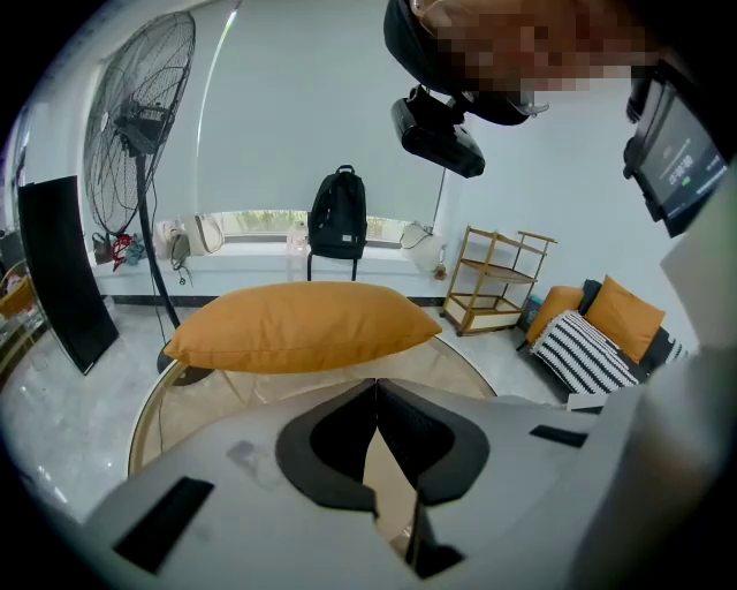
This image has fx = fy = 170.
Operator: Locate the backpack with one point.
Robot: (337,212)
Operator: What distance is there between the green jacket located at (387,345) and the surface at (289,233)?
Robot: no green jacket in this image
Operator: Measure the surface at (384,301) to the wooden shelf located at (495,273), straight line.
Robot: approximately 97.3 cm
